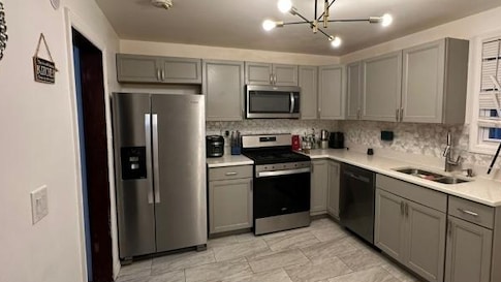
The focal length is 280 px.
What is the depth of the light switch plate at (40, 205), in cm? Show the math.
Opposite edges: (46, 185), (33, 224)
Actual span ≈ 17.3 cm
Span in pixels = √((46 - 33)² + (224 - 185)²) = 41 px
Distance from the camera = focal length × actual span / span in pixels = 280 × 17.3 / 41 = 118.1 cm
